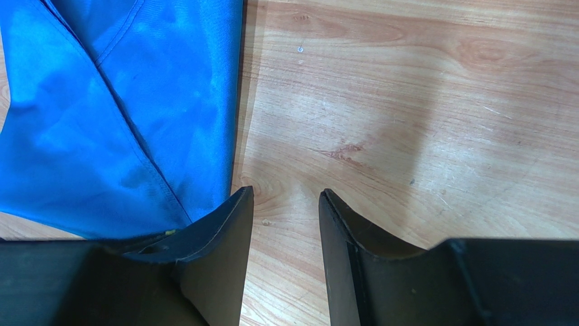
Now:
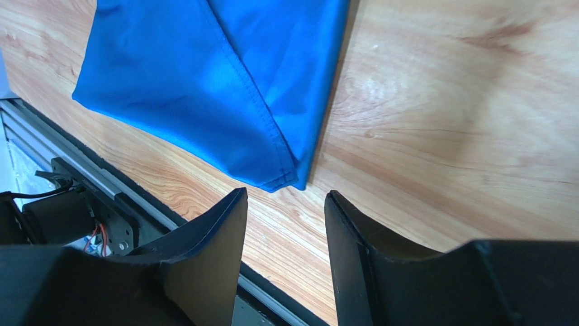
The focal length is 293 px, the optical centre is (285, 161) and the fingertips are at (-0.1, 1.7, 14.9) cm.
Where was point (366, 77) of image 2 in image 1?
[257, 176]
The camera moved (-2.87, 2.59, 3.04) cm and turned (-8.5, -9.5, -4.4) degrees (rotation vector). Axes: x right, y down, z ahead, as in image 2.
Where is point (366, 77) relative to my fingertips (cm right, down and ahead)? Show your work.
Same point in image 1: (257, 176)
Lens distortion: small
Without the rotation = (257, 176) rotated by (8.5, 9.5, 4.4) degrees = (306, 132)
Parallax in x = 306 - 366 = -60 px
Pixels from centre = 306 - 285 = 21 px
Depth = (focal length · move right - pixels from centre · move ahead) / parallax = (293 · (-2.87) - 21 · 3.04) / (-60) = (-840.91 - 63.84) / (-60) = -904.75 / (-60) = 15.1 cm
Right of the camera = (x - centre x) · depth / focal length = (366 - 285) · 15.1 / 293 = 4.2 cm
Down from the camera = (y - centre y) · depth / focal length = (77 - 161) · 15.1 / 293 = -4.3 cm
From the fingertips = (right, down, depth) - fingertips = (4.2, -4.3, 15.1) - (-0.1, 1.7, 14.9) = (4.3, -6.0, 0.2) cm
Between the fingers? no
